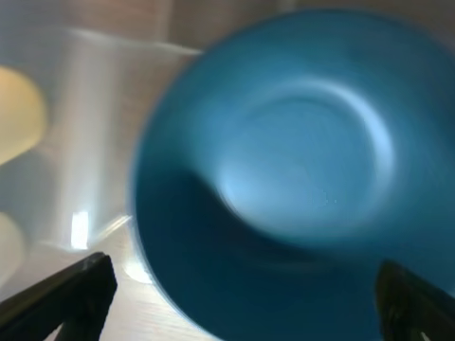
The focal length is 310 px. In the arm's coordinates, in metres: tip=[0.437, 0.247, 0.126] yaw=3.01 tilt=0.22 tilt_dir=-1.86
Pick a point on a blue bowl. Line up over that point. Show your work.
Blue bowl: pixel (319, 170)
Where the gripper would land: (235, 189)
Offset right in the image ≈ 0.054 m
Offset up in the image ≈ 0.012 m
Image right, in the arm's axes = (cos(yaw), sin(yaw)) = (cos(3.01), sin(3.01)) = (-0.991, 0.131)
Image up, in the arm's axes = (-sin(yaw), cos(yaw)) = (-0.131, -0.991)
Move = offset right × image right + offset up × image up = 0.054 × (-0.991, 0.131) + 0.012 × (-0.131, -0.991) = (-0.055, -0.005) m
Goal = tip + move = (0.437, 0.247) + (-0.055, -0.005) = (0.382, 0.242) m
Length of the move = √((-0.055)² + (-0.005)²) = 0.055 m
Lined up before the move (within 0.02 m)? 0.055 ≥ 0.02, so no
